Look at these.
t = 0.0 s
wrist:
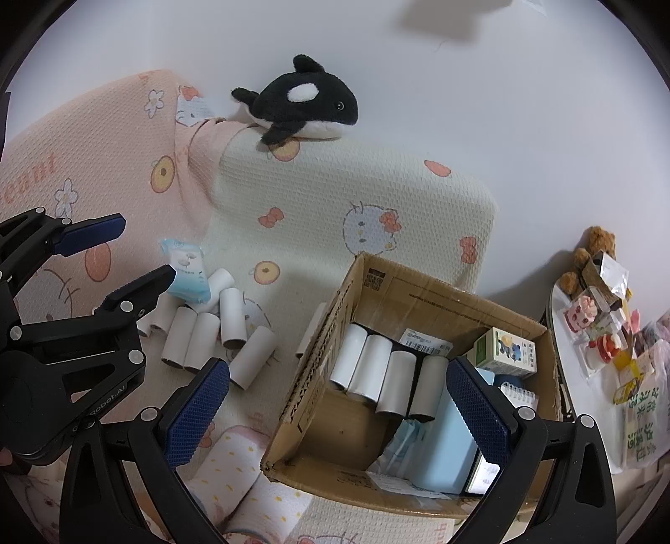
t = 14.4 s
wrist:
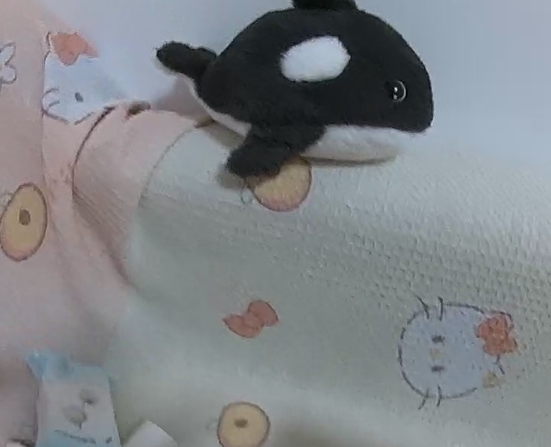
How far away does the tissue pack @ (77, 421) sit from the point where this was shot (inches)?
12.6 inches
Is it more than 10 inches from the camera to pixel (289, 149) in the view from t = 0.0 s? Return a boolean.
True
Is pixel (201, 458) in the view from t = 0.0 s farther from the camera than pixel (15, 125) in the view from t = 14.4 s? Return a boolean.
False
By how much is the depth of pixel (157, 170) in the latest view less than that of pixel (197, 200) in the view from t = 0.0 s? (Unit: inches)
2.2 inches
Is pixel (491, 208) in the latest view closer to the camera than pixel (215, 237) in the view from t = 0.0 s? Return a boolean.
True
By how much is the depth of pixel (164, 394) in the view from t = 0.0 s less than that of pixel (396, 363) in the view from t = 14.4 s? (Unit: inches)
4.1 inches
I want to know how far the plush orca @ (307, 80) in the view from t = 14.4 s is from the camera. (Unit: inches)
11.2 inches
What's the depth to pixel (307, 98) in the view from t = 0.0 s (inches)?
11.3 inches
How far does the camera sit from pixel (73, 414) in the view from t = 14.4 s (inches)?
12.8 inches
